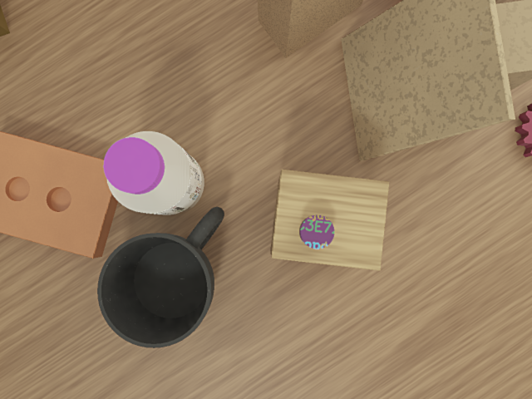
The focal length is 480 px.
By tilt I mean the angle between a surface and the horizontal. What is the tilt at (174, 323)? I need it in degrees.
79
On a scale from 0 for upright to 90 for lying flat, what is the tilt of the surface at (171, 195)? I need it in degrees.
28
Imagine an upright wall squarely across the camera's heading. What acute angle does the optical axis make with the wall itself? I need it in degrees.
3
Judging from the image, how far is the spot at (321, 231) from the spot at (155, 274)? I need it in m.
0.147
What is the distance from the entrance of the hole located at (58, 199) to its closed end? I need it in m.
0.007
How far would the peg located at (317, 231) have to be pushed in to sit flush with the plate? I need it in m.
0.012
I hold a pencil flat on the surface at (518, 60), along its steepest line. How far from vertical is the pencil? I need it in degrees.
90
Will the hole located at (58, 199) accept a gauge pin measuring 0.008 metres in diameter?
Yes
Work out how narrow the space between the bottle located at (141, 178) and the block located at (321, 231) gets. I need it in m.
0.055
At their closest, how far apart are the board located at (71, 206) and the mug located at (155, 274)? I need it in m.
0.022
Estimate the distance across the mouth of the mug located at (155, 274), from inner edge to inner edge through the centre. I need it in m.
0.067
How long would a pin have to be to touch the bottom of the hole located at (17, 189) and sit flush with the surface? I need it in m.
0.005
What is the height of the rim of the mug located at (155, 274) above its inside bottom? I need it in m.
0.054
